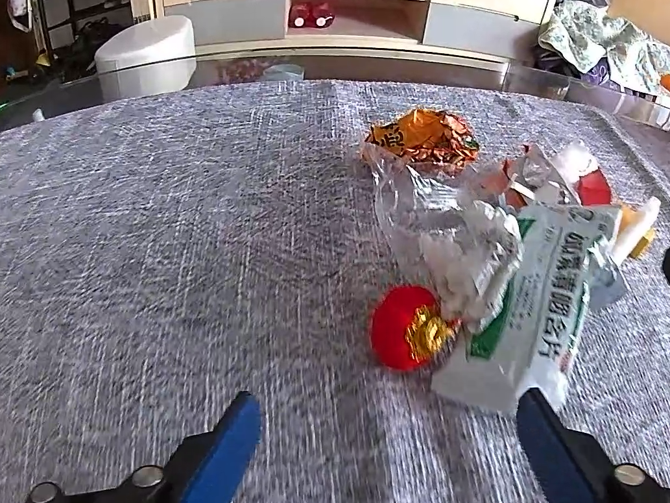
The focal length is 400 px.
Prompt: Suppose I mirror this picture across its vertical axis. Would the grey cloth at x=132, y=276 then appear on the right or left?
Response: right

Prompt: If this photo were printed as a transparency, would the grey cloth at x=132, y=276 appear on the right or left when viewed face-up?
Response: left

Prompt: If you cropped rows off the top of the photo one at a time, which of the orange foil wrapper or the red round ornament would disappear first?
Response: the orange foil wrapper

